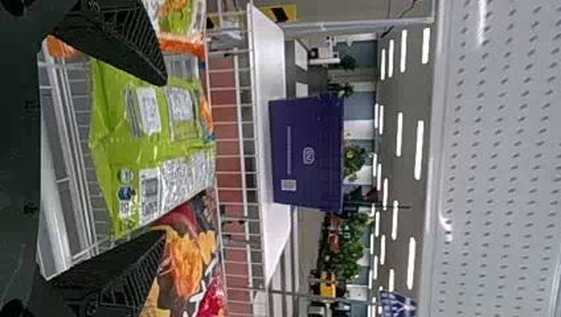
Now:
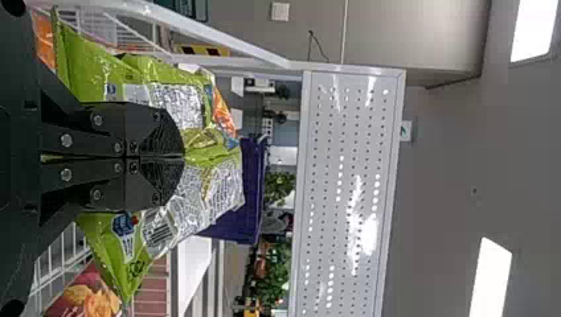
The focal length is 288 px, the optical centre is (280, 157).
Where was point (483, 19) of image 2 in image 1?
out of view
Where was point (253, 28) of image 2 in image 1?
out of view
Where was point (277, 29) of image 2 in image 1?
out of view
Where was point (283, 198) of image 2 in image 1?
[355, 173]
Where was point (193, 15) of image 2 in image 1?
out of view
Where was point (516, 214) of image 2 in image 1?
out of view
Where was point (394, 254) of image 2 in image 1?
hidden
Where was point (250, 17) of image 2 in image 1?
out of view
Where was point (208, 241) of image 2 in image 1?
[287, 210]
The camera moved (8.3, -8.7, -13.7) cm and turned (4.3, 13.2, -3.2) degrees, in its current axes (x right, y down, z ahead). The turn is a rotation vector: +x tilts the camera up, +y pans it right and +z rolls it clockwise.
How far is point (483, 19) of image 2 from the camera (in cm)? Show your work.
Match in image 1: out of view, so can't triangulate
Depth ≈ 206.3 cm
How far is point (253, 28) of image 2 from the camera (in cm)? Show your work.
Match in image 1: out of view, so can't triangulate
Depth ≈ 211.1 cm
